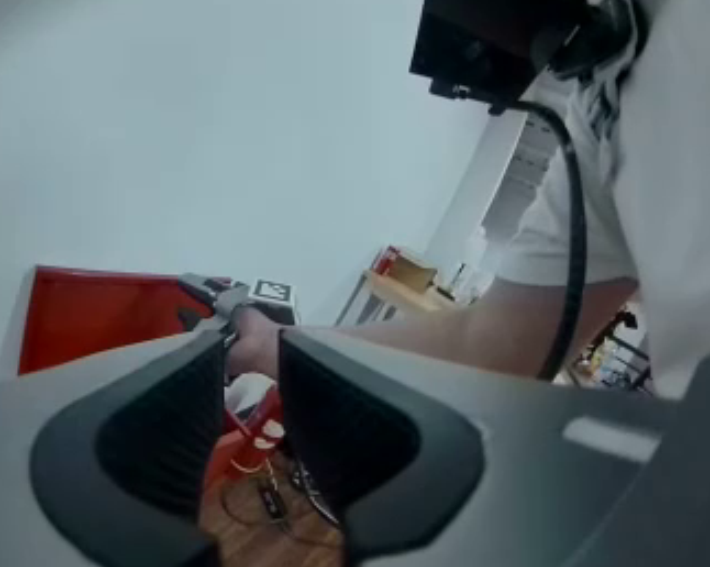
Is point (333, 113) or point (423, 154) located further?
point (423, 154)

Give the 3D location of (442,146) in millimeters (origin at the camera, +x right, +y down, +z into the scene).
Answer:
(353, -500, 1209)

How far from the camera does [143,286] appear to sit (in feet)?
1.38

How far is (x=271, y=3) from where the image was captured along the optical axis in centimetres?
31.7

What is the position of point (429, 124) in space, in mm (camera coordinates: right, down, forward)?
(256, -484, 981)

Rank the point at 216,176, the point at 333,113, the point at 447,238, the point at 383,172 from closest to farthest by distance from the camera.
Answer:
1. the point at 216,176
2. the point at 333,113
3. the point at 383,172
4. the point at 447,238

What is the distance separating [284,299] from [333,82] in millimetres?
378

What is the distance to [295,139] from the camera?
50.8cm

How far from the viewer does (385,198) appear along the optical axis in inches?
38.07

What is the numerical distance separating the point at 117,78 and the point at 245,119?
0.19m

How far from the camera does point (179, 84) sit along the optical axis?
0.946 ft

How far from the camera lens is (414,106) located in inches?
32.53

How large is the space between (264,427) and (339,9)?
0.82 m

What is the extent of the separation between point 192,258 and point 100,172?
0.684 ft

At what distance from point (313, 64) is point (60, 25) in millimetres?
373

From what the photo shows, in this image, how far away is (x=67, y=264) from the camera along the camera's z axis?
302 millimetres

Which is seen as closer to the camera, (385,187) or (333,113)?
(333,113)

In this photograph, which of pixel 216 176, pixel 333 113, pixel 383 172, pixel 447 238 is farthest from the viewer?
pixel 447 238

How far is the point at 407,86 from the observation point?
743mm

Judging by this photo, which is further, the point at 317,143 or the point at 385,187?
the point at 385,187

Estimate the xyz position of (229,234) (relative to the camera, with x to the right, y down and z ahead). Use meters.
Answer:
(-0.198, -0.073, 0.502)

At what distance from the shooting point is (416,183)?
1.14 meters

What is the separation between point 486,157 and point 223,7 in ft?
6.22
